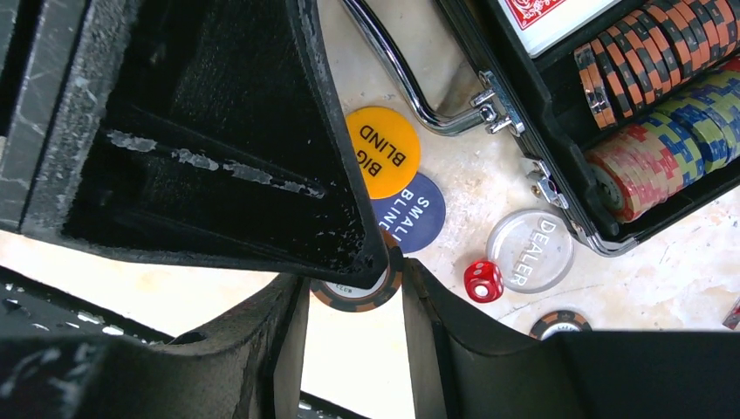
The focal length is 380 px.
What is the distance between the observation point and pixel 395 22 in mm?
192

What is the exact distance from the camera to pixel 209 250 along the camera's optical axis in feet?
0.281

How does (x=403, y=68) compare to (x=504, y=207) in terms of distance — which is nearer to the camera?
(x=403, y=68)

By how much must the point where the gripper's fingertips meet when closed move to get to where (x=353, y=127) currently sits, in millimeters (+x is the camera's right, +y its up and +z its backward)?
(-5, 65, -51)

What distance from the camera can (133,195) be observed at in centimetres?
7.6

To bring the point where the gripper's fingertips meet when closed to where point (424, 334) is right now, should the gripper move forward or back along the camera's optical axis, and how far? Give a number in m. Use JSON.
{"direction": "back", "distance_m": 0.059}

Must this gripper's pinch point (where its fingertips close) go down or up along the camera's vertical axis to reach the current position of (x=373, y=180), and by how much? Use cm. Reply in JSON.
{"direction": "up", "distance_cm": 3.7}

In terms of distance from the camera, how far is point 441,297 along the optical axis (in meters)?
0.100

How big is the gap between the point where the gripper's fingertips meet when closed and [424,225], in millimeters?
75

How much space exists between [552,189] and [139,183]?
170 mm

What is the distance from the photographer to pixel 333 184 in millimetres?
94

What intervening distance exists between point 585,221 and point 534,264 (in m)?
0.048

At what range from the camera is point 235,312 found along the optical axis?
90 millimetres

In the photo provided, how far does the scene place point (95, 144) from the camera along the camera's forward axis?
0.203 feet

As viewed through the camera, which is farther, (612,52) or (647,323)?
(647,323)

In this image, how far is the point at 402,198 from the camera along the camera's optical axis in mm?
210

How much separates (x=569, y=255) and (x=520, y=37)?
12.7cm

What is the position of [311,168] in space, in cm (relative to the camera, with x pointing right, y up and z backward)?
(-1.4, 1.0, -9.0)

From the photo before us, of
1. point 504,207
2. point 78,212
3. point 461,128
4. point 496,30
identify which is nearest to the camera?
point 78,212

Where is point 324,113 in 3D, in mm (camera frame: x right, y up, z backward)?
(-10, 22, -84)

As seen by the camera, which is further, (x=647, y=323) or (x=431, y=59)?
(x=647, y=323)

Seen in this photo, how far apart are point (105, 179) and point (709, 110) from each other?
8.63 inches

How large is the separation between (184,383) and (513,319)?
22.2 cm

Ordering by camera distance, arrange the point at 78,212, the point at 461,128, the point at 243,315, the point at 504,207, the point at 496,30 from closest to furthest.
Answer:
the point at 78,212, the point at 243,315, the point at 496,30, the point at 461,128, the point at 504,207

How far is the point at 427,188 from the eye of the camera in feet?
0.686

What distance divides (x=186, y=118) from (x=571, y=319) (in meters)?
0.239

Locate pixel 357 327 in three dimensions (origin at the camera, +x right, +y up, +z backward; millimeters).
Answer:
(-8, -72, -233)
